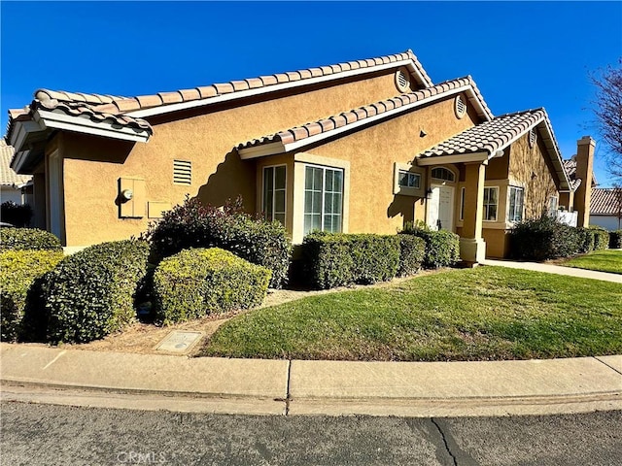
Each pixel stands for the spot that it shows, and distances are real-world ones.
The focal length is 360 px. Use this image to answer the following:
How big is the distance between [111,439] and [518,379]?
4.27 metres

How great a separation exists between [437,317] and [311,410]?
336 centimetres

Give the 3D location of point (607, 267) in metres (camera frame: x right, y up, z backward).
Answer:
(9.84, -1.14, -11.91)

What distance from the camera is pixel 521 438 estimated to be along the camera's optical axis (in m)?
3.22

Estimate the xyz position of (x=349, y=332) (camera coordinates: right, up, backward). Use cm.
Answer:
(57, -148, -534)

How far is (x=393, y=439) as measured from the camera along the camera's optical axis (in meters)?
3.15

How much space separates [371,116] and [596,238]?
47.8 feet

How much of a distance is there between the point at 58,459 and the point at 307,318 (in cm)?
358

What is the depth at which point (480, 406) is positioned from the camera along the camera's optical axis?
3.71 metres

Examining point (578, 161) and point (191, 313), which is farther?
point (578, 161)

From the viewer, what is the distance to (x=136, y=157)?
8.10 meters

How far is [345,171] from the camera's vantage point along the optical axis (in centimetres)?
998

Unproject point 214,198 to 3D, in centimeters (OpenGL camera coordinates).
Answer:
(-253, 90, -941)

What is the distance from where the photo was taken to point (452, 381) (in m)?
4.11

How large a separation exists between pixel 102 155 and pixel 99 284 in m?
3.92

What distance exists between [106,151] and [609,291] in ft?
38.4

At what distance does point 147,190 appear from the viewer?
8.30m

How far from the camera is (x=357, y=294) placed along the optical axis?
740 cm

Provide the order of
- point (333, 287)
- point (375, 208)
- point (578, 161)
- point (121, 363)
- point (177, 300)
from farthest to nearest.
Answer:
point (578, 161) > point (375, 208) > point (333, 287) > point (177, 300) > point (121, 363)

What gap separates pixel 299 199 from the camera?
29.3 feet

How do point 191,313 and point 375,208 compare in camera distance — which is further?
point 375,208

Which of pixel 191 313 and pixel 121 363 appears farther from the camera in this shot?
pixel 191 313

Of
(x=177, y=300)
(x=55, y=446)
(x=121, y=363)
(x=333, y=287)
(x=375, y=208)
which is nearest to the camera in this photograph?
(x=55, y=446)
